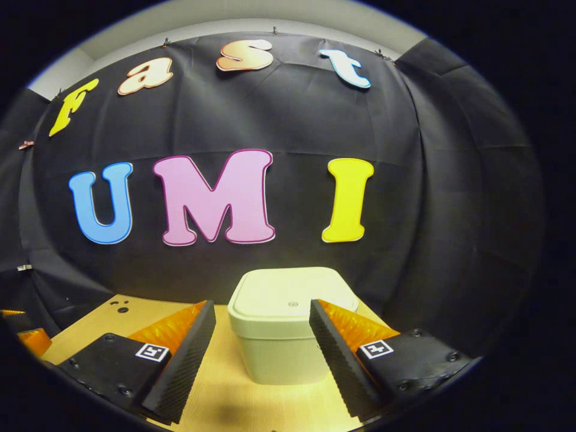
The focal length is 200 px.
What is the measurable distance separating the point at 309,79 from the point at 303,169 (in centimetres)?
36.9

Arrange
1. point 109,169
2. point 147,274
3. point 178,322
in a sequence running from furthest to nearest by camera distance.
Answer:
point 147,274 → point 109,169 → point 178,322

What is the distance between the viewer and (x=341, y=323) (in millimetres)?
100

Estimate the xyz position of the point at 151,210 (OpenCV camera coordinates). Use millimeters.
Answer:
(-405, -22, 475)

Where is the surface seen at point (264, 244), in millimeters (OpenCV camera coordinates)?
(-72, 99, 585)

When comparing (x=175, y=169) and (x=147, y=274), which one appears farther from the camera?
(x=147, y=274)

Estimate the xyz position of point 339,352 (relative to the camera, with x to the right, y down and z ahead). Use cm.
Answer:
(3.0, 7.6, 7.1)

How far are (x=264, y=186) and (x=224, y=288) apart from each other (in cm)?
42.9

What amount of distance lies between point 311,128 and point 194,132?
33.9cm

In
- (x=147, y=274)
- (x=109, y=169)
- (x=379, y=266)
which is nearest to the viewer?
(x=109, y=169)

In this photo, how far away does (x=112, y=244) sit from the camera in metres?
0.465

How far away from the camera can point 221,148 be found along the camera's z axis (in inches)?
19.02

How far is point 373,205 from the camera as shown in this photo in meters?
0.623

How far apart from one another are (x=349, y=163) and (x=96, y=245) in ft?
3.158

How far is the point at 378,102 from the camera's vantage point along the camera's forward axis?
21.85 inches

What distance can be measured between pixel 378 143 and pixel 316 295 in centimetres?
58.2

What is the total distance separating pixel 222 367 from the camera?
329mm

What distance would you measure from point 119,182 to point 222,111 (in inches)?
15.64

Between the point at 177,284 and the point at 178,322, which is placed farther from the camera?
the point at 177,284

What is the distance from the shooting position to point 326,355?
3.38 inches

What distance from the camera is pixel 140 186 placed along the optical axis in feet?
1.459

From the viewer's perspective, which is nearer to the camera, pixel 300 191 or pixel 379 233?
pixel 300 191

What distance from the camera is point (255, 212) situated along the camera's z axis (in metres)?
0.548
